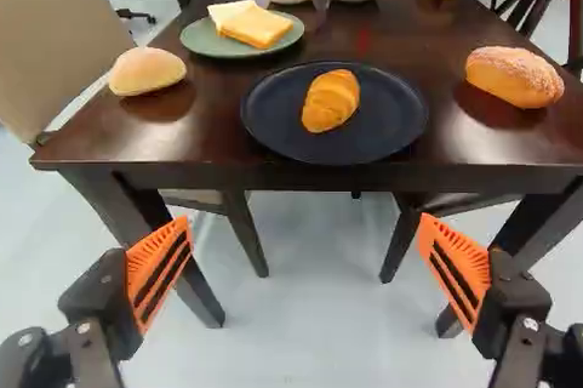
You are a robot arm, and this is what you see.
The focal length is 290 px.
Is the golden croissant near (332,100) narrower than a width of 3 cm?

no

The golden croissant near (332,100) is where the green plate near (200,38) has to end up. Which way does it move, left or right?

right

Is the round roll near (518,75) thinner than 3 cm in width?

no

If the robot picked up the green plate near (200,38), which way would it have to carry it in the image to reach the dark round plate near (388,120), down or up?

down

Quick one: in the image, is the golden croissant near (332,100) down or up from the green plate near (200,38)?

down

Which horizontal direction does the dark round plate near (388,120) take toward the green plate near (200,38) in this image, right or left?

left

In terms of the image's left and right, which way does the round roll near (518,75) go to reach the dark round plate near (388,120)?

left

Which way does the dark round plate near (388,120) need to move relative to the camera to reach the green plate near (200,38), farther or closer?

farther

